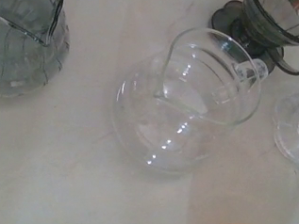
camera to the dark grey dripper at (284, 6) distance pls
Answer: 40.4 centimetres
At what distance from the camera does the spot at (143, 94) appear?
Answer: 34.6 centimetres
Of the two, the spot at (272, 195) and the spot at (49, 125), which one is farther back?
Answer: the spot at (272, 195)
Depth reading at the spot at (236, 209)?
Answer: 34.1 centimetres
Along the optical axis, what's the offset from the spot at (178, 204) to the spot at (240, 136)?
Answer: 5.5 centimetres
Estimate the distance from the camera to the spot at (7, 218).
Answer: 26.3 centimetres
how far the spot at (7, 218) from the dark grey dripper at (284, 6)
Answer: 34.5 centimetres
